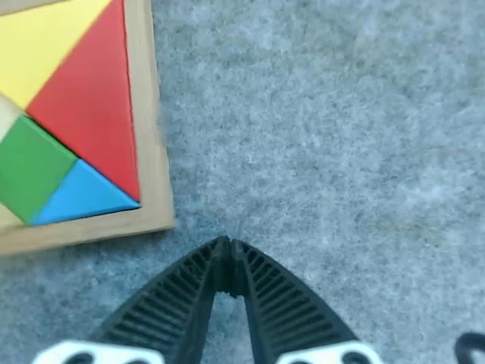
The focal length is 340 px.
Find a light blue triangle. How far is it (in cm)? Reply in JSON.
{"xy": [85, 195], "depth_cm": 14.1}
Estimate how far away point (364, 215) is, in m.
0.13
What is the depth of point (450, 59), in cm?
13.8
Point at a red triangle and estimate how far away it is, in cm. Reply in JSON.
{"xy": [83, 105], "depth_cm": 14.7}
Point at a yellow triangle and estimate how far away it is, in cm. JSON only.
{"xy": [38, 36], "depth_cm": 15.8}
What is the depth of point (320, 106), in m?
0.14
